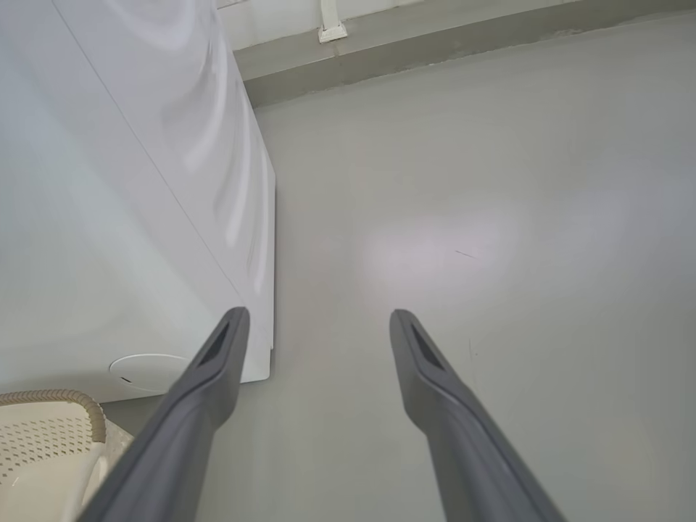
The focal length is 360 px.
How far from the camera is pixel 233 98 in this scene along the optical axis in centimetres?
46.8

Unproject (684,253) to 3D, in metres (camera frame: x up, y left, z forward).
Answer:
(0.009, -0.405, 0.449)

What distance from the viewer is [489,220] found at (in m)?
0.539

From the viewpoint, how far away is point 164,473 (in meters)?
0.049

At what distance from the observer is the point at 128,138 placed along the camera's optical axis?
20.8 centimetres

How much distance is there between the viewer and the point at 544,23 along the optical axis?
82.5cm

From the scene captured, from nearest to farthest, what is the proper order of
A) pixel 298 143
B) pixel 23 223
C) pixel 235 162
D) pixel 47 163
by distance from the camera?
pixel 47 163
pixel 23 223
pixel 235 162
pixel 298 143

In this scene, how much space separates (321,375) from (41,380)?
318mm

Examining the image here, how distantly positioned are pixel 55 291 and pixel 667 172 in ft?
2.507

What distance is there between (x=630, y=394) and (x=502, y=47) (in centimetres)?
80.6

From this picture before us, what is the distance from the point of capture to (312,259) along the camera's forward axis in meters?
0.547

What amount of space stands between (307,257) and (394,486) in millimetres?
327

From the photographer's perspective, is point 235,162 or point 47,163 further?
point 235,162

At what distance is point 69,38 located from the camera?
0.539 feet

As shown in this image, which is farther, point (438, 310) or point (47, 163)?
point (438, 310)

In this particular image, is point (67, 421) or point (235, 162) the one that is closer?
point (67, 421)

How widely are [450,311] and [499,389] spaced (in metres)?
0.104

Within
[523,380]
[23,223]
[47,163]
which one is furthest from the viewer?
[523,380]

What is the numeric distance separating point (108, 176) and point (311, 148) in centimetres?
58.4

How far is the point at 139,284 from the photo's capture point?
0.249m

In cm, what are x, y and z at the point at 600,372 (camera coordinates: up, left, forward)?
(-11.3, -25.6, 37.7)

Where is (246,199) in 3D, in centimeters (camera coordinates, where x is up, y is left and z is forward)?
(8.0, 13.1, 44.9)

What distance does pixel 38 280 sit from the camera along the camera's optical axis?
0.229 meters
